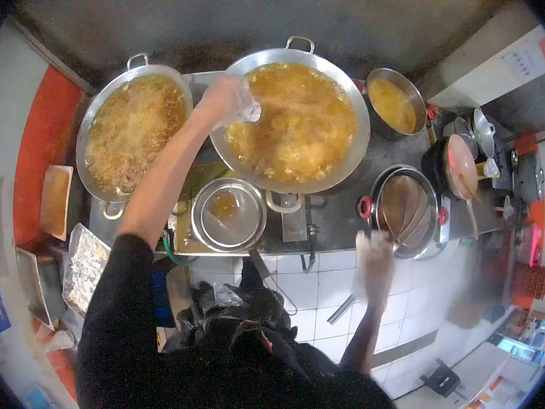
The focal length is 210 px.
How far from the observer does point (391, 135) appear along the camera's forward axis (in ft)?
2.687

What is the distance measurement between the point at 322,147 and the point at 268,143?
0.159 m

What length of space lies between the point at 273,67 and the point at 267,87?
0.090 m

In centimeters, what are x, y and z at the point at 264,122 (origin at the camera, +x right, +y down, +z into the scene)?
(-2.2, -23.3, 57.0)

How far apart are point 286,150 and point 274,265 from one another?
1.020 m

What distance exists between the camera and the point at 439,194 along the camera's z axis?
0.795 meters

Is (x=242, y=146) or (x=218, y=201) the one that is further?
(x=218, y=201)

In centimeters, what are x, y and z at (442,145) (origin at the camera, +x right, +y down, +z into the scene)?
(92.3, -31.2, 83.1)

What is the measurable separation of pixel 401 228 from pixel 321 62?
63.3 cm

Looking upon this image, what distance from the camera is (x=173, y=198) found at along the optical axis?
30.3 centimetres

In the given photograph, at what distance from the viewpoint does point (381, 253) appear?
1.332 ft

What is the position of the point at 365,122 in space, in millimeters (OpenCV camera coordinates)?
(290, -254, 574)

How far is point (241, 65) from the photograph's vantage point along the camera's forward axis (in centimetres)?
53.9

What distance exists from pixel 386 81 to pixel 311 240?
0.840 metres

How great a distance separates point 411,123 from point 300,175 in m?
0.734

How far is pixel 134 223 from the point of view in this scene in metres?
0.242

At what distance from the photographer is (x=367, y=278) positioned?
396 mm

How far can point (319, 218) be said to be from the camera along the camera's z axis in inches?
31.58

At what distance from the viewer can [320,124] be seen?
0.586 metres
